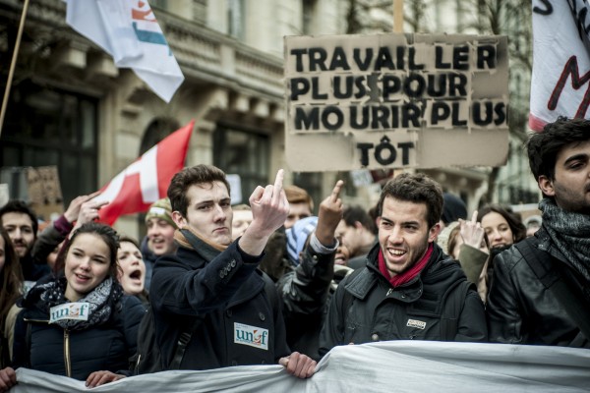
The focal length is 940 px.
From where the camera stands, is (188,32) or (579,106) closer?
(579,106)

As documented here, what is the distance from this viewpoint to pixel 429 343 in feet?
11.1

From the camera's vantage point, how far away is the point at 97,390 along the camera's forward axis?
397cm

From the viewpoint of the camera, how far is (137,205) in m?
7.29

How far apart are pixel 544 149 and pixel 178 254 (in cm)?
149

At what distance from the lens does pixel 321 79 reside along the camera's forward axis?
566 cm

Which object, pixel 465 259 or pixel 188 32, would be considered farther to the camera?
pixel 188 32

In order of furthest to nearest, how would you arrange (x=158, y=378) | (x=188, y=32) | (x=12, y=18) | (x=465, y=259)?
(x=188, y=32), (x=12, y=18), (x=465, y=259), (x=158, y=378)

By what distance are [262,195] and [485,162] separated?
245cm

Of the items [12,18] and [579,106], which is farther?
[12,18]

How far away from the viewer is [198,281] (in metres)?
3.41

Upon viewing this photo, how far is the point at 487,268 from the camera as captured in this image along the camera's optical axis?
4.94 meters

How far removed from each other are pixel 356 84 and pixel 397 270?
2.29 meters

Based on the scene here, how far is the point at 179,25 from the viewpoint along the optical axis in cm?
1673

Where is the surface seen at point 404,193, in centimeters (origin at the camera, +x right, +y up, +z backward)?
(43, 1, -370)

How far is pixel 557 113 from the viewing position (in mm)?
4625

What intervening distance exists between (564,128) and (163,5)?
1472 centimetres

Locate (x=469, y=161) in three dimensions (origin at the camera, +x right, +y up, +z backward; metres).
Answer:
(1.02, 0.20, -5.48)

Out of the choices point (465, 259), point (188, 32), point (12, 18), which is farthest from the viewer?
point (188, 32)

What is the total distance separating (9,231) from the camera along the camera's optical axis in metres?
6.08

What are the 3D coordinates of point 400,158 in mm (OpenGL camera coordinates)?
(612, 219, -5453)

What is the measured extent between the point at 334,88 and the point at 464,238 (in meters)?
1.58

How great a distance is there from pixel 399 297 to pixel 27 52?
10247 mm
